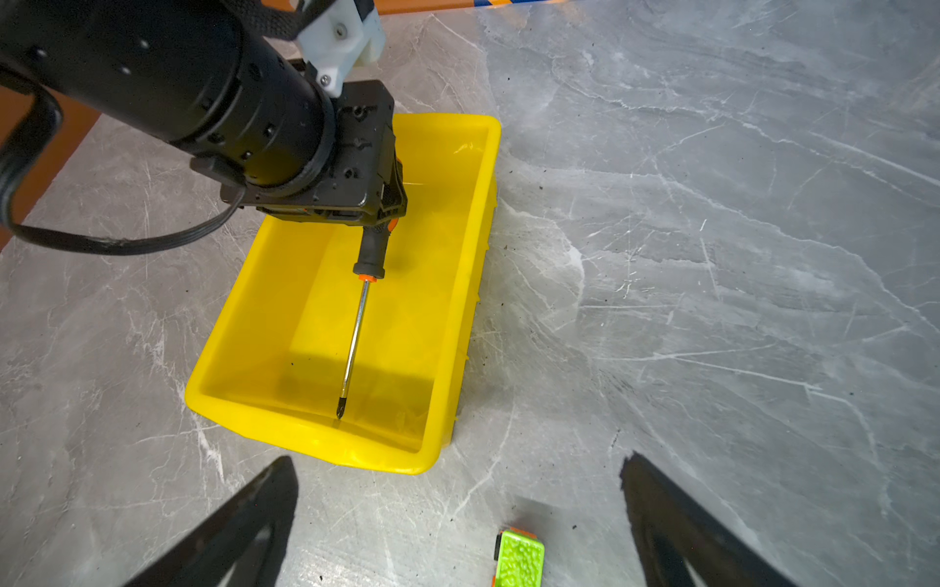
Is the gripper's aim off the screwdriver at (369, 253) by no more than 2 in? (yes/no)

No.

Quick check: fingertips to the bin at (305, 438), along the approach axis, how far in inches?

3.1 in more.

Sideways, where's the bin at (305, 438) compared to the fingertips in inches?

Should be 3.8 in left.

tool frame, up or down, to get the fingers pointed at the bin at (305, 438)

It's down.

